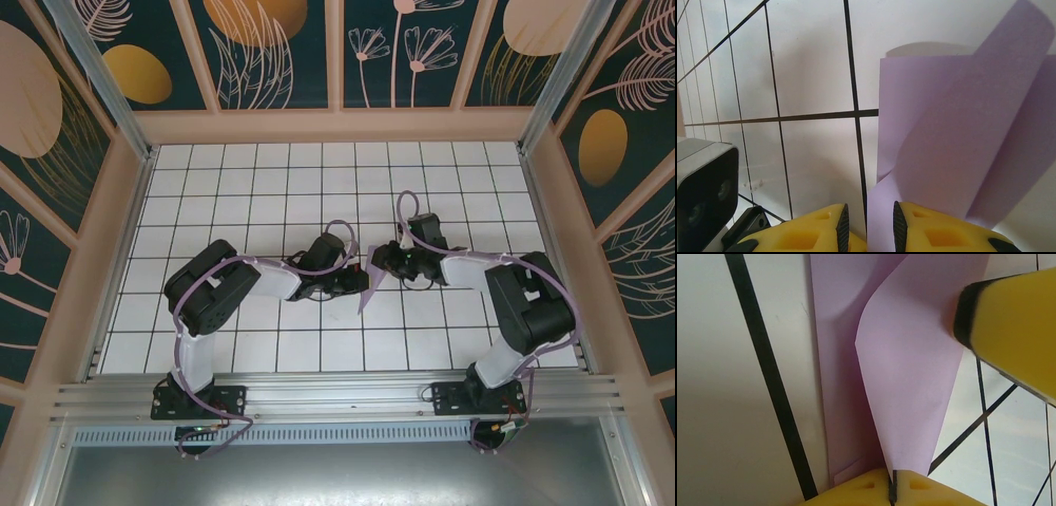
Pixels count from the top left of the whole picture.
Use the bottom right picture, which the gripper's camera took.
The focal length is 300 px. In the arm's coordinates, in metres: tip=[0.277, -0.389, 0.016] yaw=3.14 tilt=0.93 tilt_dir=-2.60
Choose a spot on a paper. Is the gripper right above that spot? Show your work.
Paper: pixel (905, 343)
Spot straight below the gripper: (877, 479)
Gap right in the picture ≈ 0.008 m
Gap up in the picture ≈ 0.045 m
Picture right, in the arm's axes = (cos(yaw), sin(yaw)) = (cos(3.14), sin(3.14)) = (-1.000, 0.002)
Picture up, in the arm's axes = (-sin(yaw), cos(yaw)) = (-0.002, -1.000)
Move = gap right · picture right + gap up · picture up = 0.008 · (-1.000, 0.002) + 0.045 · (-0.002, -1.000) = (-0.008, -0.045) m
New position = tip + move = (0.277, -0.389) + (-0.008, -0.045) = (0.269, -0.434) m
Distance to move = √((-0.008)² + (-0.045)²) = 0.046 m
Lined up (within 0.02 m)? 0.046 ≥ 0.02, so no
